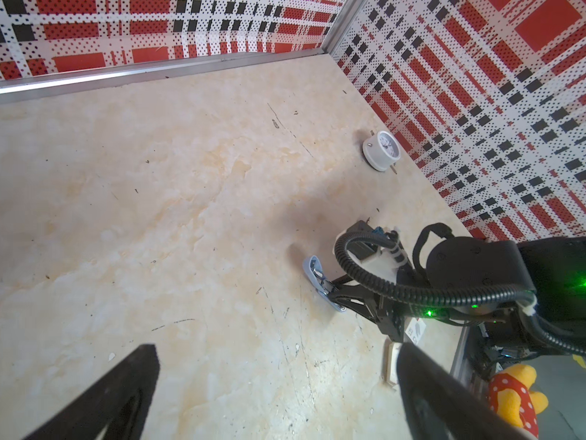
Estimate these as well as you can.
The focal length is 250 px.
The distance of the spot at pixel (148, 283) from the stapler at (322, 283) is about 249 mm.
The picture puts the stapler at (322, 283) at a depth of 399 mm.
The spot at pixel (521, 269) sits 212 mm from the camera.
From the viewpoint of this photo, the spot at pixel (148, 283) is 288 mm away.
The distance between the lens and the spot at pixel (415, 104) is 744 mm.
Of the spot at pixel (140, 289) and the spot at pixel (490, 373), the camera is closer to the spot at pixel (140, 289).
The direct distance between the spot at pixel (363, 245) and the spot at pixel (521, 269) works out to 131 mm.
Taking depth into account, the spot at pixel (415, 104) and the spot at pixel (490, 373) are 636 mm apart.
